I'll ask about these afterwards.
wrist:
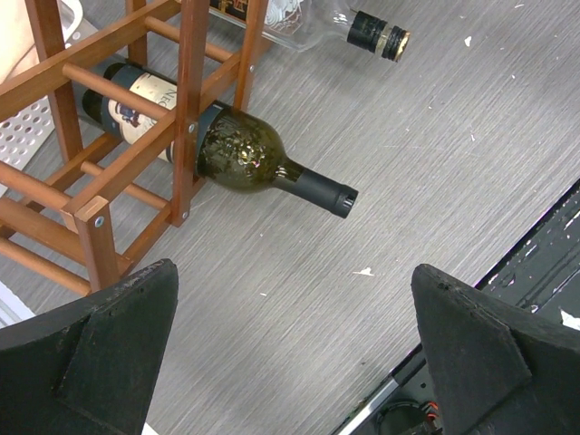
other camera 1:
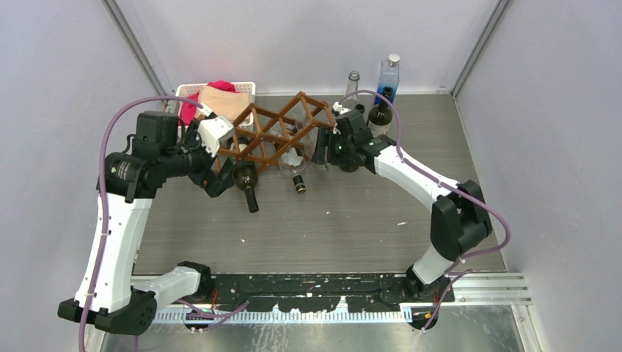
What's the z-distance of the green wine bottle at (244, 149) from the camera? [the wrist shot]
Roughly 346 mm from the viewpoint.
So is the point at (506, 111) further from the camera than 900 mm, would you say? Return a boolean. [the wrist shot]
False
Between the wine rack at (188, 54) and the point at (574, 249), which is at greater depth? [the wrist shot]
The point at (574, 249) is farther.
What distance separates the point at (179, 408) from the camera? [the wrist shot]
478 mm.
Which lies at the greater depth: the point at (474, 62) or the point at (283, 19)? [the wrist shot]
That's the point at (474, 62).
